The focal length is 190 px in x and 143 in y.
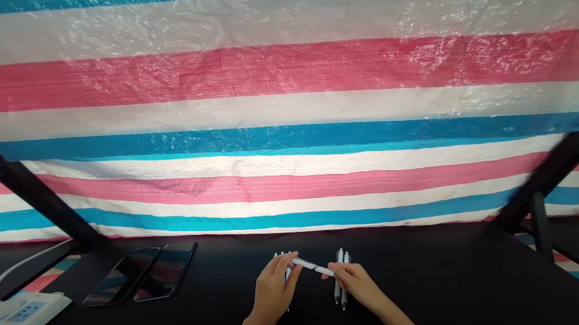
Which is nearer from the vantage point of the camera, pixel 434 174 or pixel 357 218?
pixel 434 174

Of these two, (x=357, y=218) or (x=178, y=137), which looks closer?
(x=178, y=137)

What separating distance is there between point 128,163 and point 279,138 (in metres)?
0.320

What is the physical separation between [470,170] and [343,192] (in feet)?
0.916

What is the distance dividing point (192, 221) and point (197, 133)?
293mm

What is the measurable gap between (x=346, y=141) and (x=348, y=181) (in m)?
0.112

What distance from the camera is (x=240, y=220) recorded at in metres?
0.457

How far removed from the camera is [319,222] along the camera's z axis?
46.6cm

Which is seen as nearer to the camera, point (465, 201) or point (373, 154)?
point (373, 154)

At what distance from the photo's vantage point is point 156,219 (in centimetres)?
47.7

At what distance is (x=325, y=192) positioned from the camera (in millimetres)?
390

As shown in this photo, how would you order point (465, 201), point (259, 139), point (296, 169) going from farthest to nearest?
point (465, 201), point (296, 169), point (259, 139)

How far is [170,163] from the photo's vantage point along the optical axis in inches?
15.73

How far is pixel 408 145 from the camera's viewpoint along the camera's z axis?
0.328 metres

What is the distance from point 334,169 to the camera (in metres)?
0.359

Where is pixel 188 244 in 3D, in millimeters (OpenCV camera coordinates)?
(-265, 286, 512)

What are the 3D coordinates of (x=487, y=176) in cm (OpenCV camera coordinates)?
(45.0, 4.2, 40.6)

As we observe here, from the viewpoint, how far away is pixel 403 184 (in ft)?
1.263

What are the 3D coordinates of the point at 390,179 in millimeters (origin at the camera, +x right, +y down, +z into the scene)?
(206, 46, 377)

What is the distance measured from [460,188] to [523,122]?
8.05 inches

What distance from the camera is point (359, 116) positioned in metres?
0.303

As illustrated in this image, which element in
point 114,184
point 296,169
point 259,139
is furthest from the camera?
point 114,184

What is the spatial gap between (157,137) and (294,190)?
265mm
